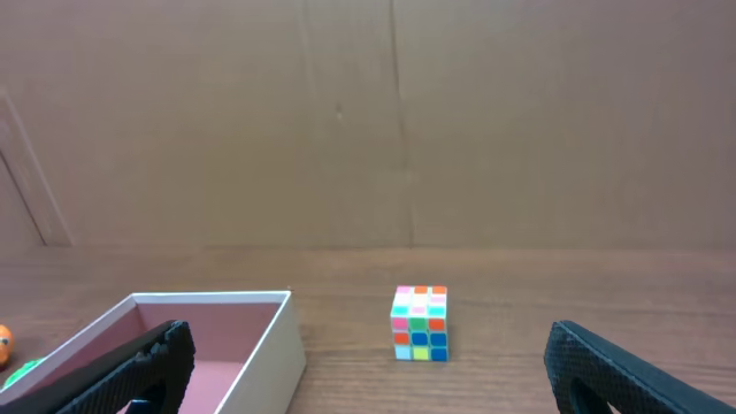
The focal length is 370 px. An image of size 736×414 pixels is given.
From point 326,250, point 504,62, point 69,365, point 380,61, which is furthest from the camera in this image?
point 326,250

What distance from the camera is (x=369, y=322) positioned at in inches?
18.20

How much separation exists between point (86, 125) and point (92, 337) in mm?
550

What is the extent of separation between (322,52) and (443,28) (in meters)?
0.182

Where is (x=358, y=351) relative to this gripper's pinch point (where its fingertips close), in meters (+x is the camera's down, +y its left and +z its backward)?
(0.127, 0.007, -0.319)

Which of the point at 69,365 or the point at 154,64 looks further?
the point at 154,64

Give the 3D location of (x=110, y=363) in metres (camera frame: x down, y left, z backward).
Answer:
(0.030, 0.047, -0.069)

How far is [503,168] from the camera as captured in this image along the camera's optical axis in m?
0.563

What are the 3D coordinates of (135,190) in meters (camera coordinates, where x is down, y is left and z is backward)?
(-0.031, 0.467, -0.753)

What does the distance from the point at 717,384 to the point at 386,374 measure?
0.941 ft

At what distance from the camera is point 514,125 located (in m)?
0.539

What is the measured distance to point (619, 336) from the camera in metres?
0.385

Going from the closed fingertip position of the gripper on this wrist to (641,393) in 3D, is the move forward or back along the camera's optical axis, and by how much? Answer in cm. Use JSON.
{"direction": "back", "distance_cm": 3.1}

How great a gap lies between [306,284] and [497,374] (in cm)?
30.6

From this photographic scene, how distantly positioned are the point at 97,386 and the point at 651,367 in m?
0.099

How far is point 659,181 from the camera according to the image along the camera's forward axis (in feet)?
1.690

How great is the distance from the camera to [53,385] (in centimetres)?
6.2

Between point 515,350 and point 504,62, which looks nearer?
point 515,350

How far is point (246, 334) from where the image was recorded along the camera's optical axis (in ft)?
1.302

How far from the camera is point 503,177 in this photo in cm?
56.8

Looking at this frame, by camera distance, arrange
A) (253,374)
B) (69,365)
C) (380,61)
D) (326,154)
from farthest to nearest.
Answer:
(326,154)
(380,61)
(69,365)
(253,374)

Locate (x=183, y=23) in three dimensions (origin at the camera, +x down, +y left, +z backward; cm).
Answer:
(-29.9, 29.8, -60.8)

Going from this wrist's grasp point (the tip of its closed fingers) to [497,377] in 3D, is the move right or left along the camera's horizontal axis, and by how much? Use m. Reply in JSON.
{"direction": "right", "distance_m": 0.127}

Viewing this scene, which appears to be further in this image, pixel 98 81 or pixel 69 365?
pixel 98 81

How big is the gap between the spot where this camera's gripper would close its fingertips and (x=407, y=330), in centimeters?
30.1

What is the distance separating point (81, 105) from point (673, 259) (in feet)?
3.396

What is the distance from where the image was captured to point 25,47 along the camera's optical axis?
2.295 feet
